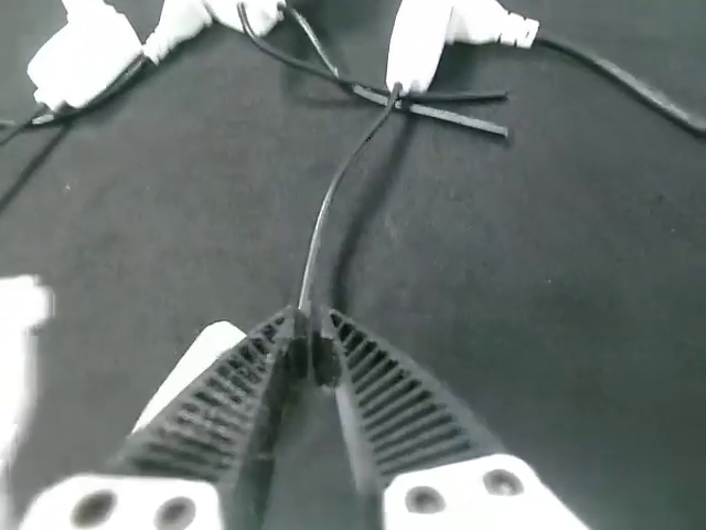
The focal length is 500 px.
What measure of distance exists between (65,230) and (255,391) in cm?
16.6

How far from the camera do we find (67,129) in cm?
24.5

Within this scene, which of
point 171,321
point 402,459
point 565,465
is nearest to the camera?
point 402,459

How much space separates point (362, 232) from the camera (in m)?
0.196

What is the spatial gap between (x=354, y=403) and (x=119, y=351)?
130 millimetres

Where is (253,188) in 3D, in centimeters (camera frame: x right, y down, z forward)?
(-4.0, -3.0, 21.3)

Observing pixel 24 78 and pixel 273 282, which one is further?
pixel 24 78

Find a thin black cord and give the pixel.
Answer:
(339,178)

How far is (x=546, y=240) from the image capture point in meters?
0.183

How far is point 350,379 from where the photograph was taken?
4.00 inches

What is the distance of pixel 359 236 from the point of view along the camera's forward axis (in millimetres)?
195

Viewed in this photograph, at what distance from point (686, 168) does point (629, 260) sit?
0.046 m

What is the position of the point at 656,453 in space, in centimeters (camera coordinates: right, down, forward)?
(9.3, 5.8, 15.0)

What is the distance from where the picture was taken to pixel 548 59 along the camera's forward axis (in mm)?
219

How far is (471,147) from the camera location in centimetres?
20.5

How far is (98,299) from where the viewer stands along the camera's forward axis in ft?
0.660

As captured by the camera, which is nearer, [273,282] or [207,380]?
[207,380]

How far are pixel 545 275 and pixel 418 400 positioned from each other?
10.5cm

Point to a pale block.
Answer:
[193,370]
